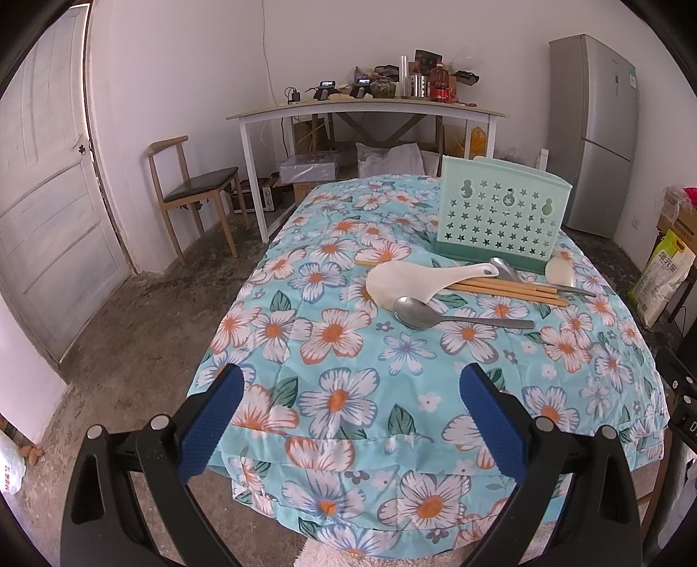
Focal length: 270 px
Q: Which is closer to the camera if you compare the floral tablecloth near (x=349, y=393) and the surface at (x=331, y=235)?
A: the floral tablecloth near (x=349, y=393)
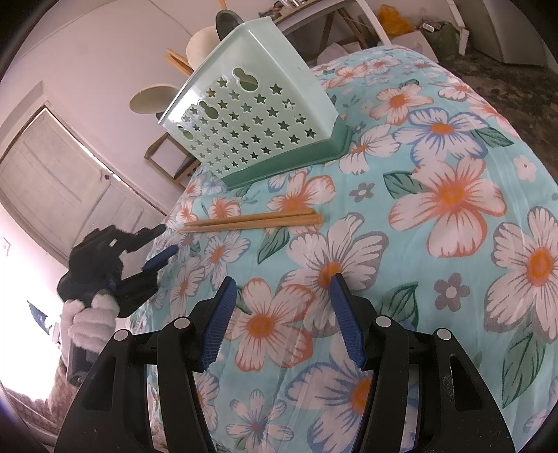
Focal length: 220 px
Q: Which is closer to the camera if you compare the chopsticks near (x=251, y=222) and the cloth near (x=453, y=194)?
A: the cloth
